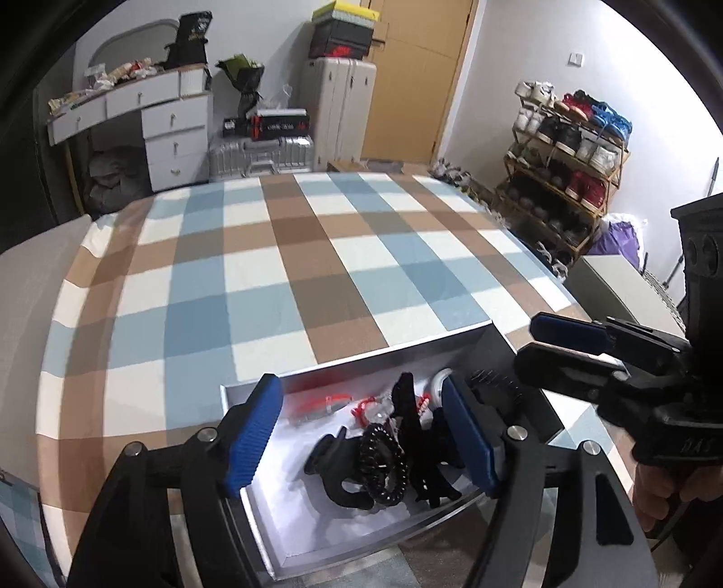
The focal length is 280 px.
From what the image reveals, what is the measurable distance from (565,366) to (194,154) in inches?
59.39

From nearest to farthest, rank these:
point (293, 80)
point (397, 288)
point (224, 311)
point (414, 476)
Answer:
point (414, 476) → point (224, 311) → point (397, 288) → point (293, 80)

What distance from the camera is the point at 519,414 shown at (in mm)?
163

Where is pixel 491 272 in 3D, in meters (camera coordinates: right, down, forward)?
(0.173, -0.049, 0.344)

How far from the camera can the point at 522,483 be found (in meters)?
0.050

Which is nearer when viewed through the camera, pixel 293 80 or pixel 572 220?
pixel 572 220

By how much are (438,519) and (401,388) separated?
9.1 centimetres

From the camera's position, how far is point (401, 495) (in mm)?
137

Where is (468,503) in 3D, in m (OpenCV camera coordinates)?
(0.049, 0.090, 0.099)

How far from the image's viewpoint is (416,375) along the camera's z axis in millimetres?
198

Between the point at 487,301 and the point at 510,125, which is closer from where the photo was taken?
the point at 487,301

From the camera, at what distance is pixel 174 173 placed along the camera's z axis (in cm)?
103.4

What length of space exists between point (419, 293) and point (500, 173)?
184.9cm

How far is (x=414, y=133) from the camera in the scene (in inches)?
72.16

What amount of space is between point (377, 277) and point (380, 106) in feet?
6.266

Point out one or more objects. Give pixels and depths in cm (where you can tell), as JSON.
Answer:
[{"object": "black coiled band", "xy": [384, 461]}, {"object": "checked tablecloth", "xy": [289, 271], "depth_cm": 27.7}, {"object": "grey open box", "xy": [361, 358], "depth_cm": 14.8}, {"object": "shoe rack", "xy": [572, 162], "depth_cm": 97.4}, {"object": "grey cabinet", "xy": [623, 285]}]

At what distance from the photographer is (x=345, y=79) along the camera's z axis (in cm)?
99.2

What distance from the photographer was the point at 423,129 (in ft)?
5.998
